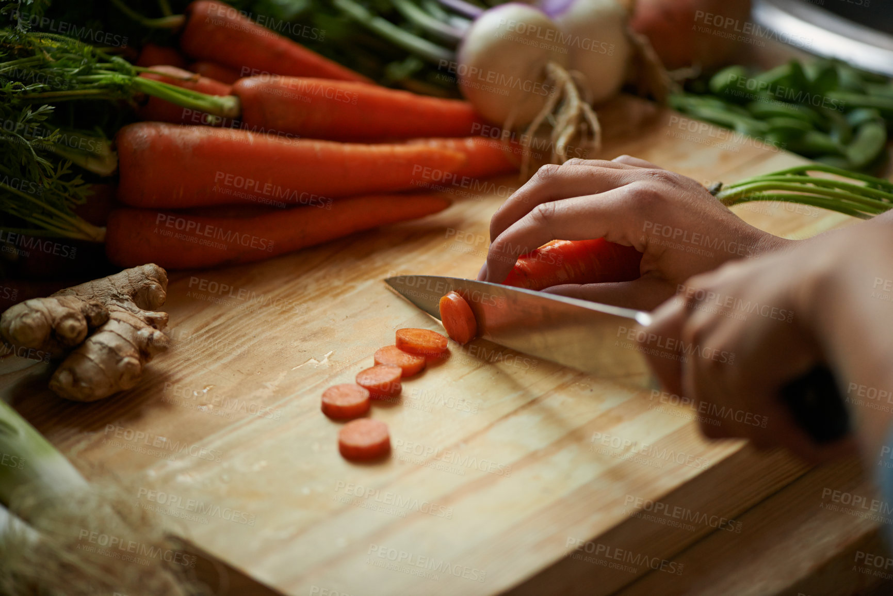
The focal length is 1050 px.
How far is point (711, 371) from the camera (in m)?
0.41
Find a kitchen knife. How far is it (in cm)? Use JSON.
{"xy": [599, 339], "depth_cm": 48.8}
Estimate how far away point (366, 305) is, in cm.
59.3
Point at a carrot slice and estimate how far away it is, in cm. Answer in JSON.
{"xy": [363, 439], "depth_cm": 48.2}
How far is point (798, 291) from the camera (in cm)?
38.2
